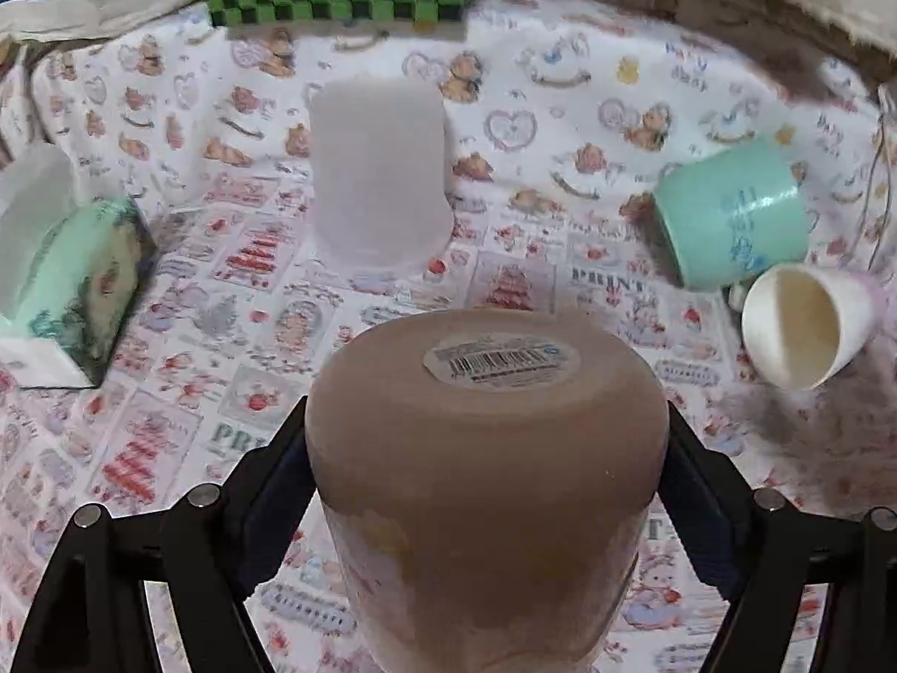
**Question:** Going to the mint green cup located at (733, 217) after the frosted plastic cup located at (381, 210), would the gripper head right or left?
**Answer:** Right.

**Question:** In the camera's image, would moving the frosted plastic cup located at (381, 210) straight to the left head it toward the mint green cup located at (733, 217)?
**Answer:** No.

